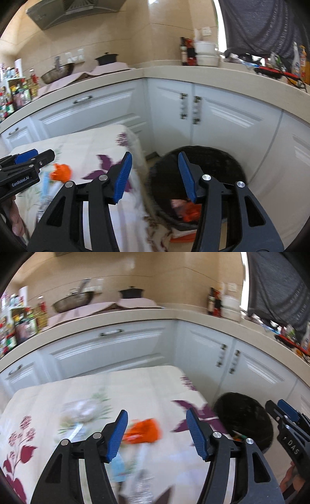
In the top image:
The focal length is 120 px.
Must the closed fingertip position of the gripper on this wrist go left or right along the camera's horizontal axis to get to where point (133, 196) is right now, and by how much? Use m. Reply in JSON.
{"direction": "left", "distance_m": 0.040}

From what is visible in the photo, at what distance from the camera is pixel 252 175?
0.289 metres

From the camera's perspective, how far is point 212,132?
0.427 metres

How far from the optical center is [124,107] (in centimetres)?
74.7

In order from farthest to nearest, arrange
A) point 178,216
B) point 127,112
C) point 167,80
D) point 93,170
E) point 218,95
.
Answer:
point 127,112
point 167,80
point 218,95
point 178,216
point 93,170

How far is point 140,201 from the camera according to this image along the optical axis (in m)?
0.205

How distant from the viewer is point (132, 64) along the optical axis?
1.135 meters

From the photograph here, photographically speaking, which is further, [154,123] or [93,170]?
[154,123]

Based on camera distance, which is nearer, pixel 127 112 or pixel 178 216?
pixel 178 216

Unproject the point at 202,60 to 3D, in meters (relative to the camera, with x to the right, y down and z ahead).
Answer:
(0.341, -0.467, 0.723)

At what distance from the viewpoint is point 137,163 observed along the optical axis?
49.3 centimetres

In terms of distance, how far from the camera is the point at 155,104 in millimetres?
757

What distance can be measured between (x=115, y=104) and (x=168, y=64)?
0.502m

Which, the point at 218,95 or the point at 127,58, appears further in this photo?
the point at 127,58

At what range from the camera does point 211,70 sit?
1.009 ft

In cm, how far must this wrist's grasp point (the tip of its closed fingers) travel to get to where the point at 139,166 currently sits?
41.0

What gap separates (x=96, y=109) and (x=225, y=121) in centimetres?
66.4

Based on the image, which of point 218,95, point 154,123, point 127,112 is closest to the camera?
point 218,95

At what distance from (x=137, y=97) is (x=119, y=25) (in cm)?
92.8

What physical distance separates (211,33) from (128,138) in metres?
1.011

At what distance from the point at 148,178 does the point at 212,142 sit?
29.9cm

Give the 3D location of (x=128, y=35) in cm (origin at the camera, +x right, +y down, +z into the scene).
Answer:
(-29.1, -96.4, 99.5)

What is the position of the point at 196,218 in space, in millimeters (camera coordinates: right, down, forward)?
(119, 274, 255)

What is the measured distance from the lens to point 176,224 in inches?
6.66

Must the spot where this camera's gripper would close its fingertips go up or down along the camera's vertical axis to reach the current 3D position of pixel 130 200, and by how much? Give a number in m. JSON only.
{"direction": "down", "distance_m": 0.090}

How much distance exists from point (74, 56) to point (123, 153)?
1.083 meters

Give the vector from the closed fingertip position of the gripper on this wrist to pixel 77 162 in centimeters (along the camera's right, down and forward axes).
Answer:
(-20.3, 5.9, 12.4)
